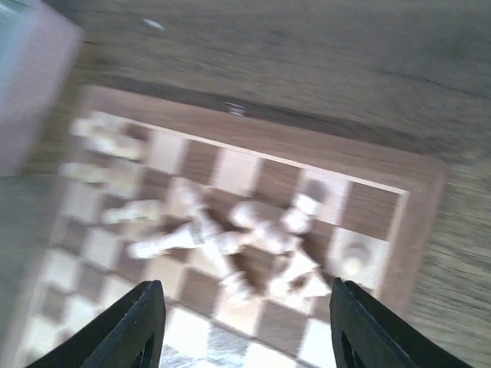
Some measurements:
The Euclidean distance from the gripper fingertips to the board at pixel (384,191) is 14.2 cm.
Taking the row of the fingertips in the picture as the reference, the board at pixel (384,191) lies above it.
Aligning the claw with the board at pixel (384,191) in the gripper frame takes 8.5 cm to the right and 2.1 cm down.
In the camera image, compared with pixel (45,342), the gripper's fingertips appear higher.
